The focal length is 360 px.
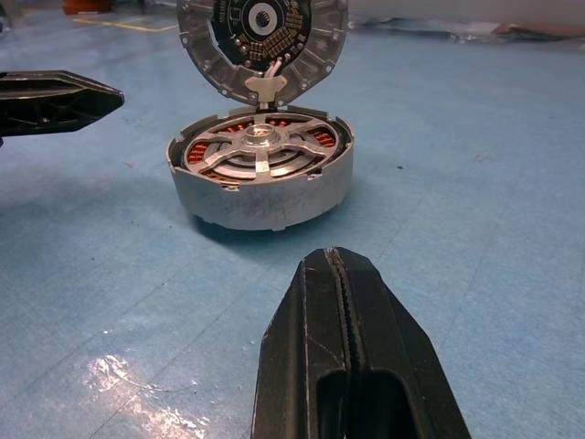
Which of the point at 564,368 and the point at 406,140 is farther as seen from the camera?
the point at 406,140

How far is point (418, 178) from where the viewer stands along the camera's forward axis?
21.4cm

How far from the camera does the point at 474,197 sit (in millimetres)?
198

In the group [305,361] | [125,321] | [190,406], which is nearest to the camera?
[305,361]

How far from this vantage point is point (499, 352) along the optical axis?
12.6 centimetres

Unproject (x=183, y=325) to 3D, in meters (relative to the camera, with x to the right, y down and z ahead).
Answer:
(-0.041, 0.041, 0.141)

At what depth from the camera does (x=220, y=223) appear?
0.169 metres

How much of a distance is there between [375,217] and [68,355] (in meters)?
0.148

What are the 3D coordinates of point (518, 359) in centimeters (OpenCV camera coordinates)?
(8.0, 4.8, 12.3)

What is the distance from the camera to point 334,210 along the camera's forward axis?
194 millimetres

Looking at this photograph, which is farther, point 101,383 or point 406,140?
point 406,140

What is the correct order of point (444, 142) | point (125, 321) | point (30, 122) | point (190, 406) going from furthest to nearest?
point (444, 142) → point (30, 122) → point (125, 321) → point (190, 406)

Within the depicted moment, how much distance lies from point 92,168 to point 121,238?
0.094m

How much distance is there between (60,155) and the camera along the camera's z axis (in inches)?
10.63

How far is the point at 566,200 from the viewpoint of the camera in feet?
0.635

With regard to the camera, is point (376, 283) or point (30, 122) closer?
point (376, 283)

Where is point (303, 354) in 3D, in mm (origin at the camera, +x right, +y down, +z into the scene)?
(3, 23, 62)

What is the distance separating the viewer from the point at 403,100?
0.319 metres

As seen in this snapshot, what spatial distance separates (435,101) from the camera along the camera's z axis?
0.314 meters

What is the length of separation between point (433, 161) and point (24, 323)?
0.233m

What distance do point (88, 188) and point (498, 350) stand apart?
0.237 m

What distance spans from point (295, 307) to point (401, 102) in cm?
28.7

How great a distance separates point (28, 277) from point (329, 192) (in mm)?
147
